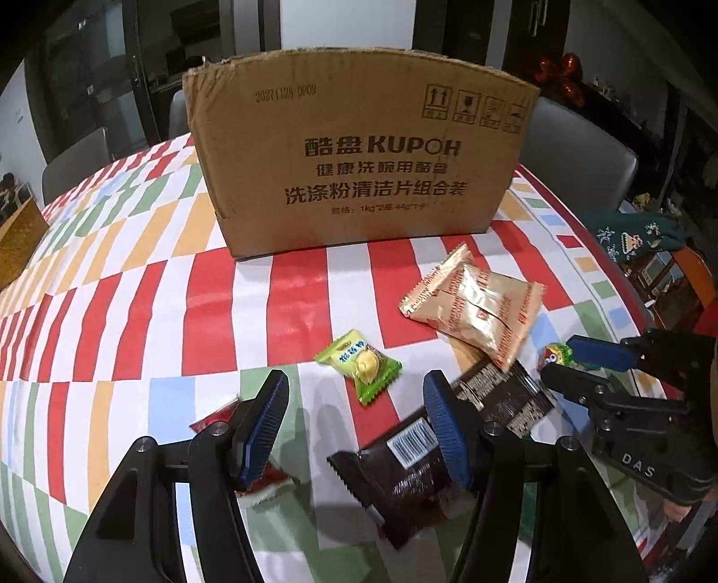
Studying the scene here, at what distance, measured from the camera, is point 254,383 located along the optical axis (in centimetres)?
15.4

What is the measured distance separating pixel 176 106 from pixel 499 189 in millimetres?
768

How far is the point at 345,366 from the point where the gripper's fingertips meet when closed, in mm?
21

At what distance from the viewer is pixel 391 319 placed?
183 mm

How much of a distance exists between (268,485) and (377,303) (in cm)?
13.4

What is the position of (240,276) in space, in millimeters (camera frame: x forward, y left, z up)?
(202, 90, 23)

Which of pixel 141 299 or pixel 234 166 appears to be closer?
pixel 234 166

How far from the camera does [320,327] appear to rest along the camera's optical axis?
17.9cm

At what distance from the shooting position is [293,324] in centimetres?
17.9

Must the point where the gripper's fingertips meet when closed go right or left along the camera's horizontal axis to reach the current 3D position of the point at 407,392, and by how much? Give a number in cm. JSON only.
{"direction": "right", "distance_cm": 3.1}

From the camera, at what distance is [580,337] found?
0.478 ft

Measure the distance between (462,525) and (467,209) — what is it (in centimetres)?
22.9

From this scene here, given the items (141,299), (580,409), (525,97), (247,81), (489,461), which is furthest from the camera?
(141,299)

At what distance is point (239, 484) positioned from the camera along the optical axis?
6.2 cm

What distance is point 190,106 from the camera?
0.334ft

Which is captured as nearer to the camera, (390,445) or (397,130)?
(390,445)

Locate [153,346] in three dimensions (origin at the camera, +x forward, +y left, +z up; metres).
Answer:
(0.162, 0.149, -0.031)

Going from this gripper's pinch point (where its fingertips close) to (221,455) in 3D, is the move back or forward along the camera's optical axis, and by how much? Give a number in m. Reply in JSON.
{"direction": "back", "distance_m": 0.064}

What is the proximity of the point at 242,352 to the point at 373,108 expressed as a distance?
169 mm

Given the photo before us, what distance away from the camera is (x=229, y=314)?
0.595 feet

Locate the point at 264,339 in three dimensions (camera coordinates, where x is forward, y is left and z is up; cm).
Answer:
(17.2, 5.9, -2.2)

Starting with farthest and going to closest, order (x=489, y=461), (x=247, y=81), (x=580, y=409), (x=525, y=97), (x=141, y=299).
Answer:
(x=141, y=299), (x=580, y=409), (x=525, y=97), (x=247, y=81), (x=489, y=461)

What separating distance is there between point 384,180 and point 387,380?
0.425 ft

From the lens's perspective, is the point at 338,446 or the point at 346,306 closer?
the point at 338,446

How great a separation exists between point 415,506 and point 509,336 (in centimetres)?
10.7

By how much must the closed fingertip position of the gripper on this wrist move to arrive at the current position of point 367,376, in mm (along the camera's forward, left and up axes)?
(16, -7, -3)

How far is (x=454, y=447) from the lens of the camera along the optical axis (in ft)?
0.253
